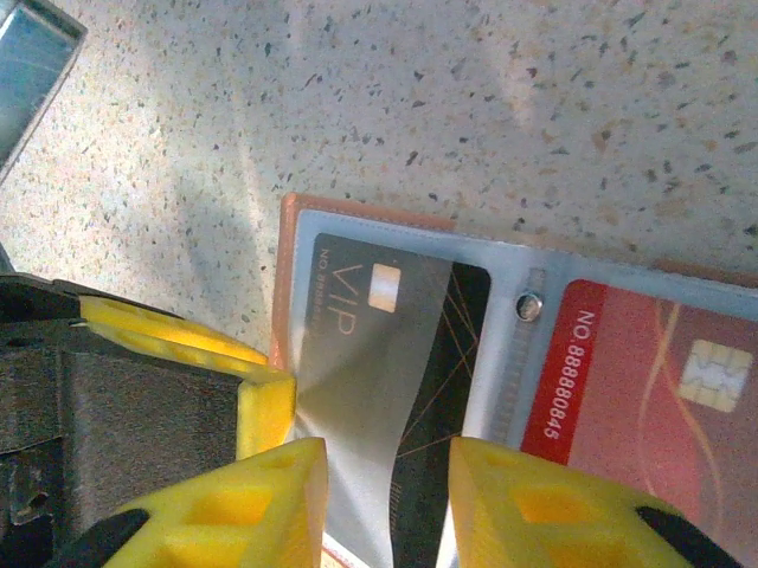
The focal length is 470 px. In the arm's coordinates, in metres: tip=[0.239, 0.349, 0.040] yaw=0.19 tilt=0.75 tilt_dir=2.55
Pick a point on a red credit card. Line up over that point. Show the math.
Red credit card: pixel (646, 405)
Spot straight below the gripper: (437, 436)
Gap right in the picture ~ 0.044 m
Gap up in the picture ~ 0.011 m
Picture right, in the arm's axes = (cos(yaw), sin(yaw)) = (cos(0.19), sin(0.19)) = (0.982, 0.189)
Picture up, in the arm's axes = (-sin(yaw), cos(yaw)) = (-0.189, 0.982)
Move = gap right * picture right + gap up * picture up = 0.044 * (0.982, 0.189) + 0.011 * (-0.189, 0.982) = (0.041, 0.019) m
Goal = tip + move = (0.239, 0.349) + (0.041, 0.019) = (0.280, 0.368) m
Length of the move = sqrt(0.041**2 + 0.019**2) = 0.045 m
Lined up to begin with (within 0.02 m)? 0.045 >= 0.02, so no
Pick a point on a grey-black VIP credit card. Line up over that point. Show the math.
Grey-black VIP credit card: pixel (393, 316)
Spot straight below the gripper: (437, 436)
Gap right in the picture ~ -0.011 m
Gap up in the picture ~ 0.029 m
Picture right, in the arm's axes = (cos(yaw), sin(yaw)) = (cos(0.19), sin(0.19)) = (0.982, 0.189)
Picture up, in the arm's axes = (-sin(yaw), cos(yaw)) = (-0.189, 0.982)
Move = gap right * picture right + gap up * picture up = -0.011 * (0.982, 0.189) + 0.029 * (-0.189, 0.982) = (-0.016, 0.026) m
Goal = tip + move = (0.239, 0.349) + (-0.016, 0.026) = (0.223, 0.375) m
Length of the move = sqrt((-0.016)**2 + 0.026**2) = 0.031 m
Lined up to begin with (within 0.02 m)? 0.031 >= 0.02, so no
